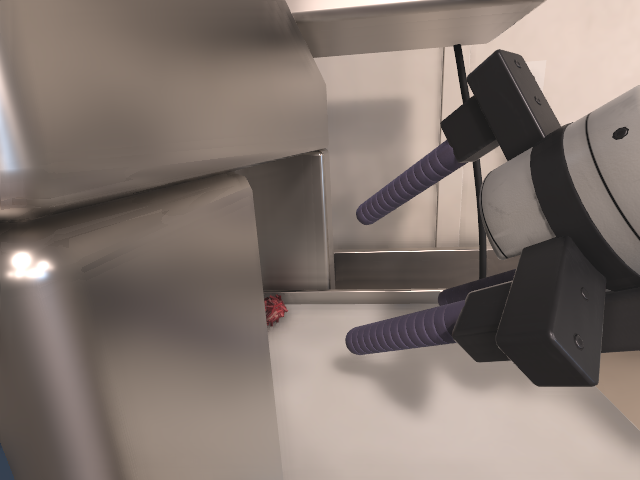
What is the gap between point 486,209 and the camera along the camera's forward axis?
14.5 centimetres

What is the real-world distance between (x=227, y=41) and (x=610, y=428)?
0.29 meters

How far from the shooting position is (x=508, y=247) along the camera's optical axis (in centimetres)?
13.8

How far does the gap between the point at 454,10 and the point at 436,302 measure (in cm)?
27.4

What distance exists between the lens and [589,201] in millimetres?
113

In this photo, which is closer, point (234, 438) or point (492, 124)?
point (234, 438)

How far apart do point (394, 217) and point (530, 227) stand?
414 millimetres

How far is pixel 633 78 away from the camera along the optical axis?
1.501ft

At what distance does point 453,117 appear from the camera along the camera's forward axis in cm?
17.5

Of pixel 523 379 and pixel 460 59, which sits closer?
pixel 523 379

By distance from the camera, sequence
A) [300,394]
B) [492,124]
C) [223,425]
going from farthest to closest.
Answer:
[300,394] → [492,124] → [223,425]

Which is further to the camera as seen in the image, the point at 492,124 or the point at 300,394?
the point at 300,394

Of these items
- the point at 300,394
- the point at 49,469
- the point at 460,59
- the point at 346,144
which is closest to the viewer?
the point at 49,469

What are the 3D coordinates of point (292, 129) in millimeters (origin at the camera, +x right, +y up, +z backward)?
(-14, 57, -175)

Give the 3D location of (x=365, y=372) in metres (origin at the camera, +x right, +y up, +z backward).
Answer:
(0.036, -0.105, -0.270)

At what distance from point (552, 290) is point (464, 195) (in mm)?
450

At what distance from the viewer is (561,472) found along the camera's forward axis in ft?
0.60

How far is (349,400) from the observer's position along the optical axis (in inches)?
9.51

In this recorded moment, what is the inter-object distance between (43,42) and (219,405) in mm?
71

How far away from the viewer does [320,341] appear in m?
0.32

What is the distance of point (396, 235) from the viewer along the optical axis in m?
0.55

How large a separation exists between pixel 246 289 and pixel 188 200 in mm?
37

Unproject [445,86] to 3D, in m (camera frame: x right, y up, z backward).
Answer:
(0.176, 0.216, -0.477)
